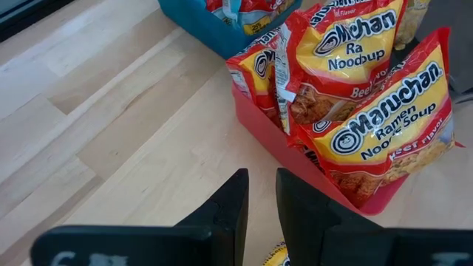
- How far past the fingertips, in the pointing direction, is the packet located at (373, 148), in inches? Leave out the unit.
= 2.8
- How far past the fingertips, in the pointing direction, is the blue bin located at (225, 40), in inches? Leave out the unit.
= 8.7
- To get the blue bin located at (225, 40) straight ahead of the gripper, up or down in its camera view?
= up
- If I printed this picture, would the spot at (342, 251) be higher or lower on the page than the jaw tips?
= lower
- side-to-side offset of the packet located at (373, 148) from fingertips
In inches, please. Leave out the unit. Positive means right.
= 3.6
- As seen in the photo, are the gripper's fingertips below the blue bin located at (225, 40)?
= yes
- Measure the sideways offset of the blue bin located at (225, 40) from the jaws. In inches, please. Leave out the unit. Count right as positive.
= -1.1
